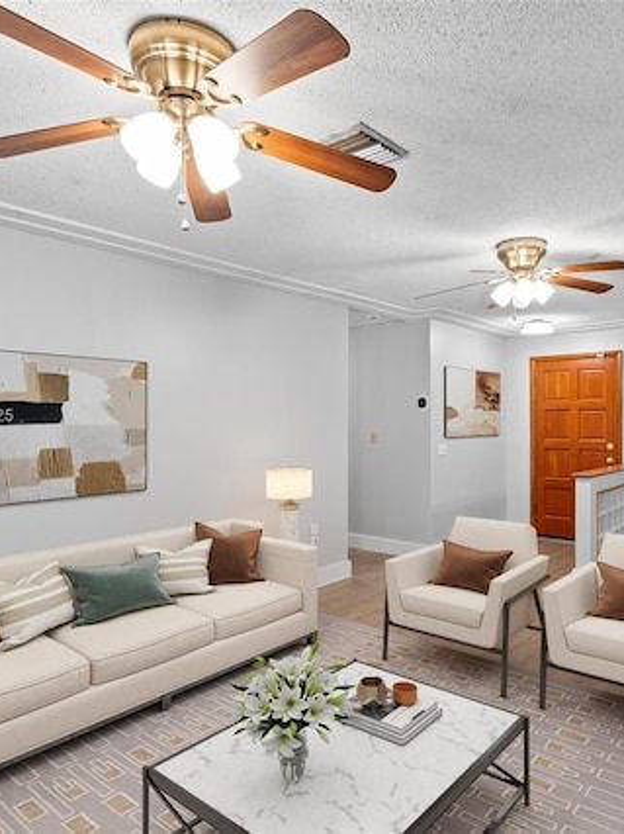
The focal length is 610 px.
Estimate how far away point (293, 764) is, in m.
1.953
